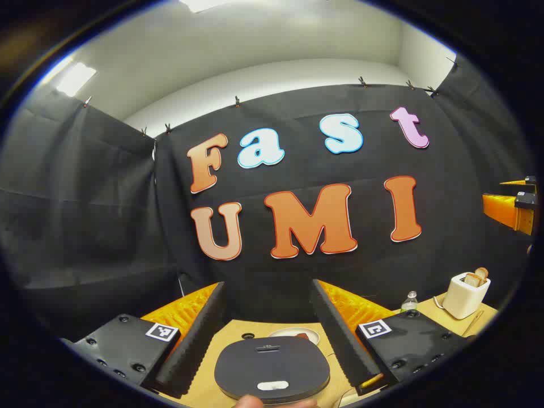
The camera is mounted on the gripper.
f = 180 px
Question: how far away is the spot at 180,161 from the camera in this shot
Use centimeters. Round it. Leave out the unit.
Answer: 101

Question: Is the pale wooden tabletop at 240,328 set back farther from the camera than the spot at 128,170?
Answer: no

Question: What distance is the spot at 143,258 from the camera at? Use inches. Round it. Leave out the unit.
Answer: 29

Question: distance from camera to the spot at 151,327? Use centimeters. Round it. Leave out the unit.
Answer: 6

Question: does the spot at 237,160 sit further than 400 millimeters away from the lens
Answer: yes

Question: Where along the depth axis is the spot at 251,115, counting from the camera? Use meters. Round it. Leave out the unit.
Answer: 0.90

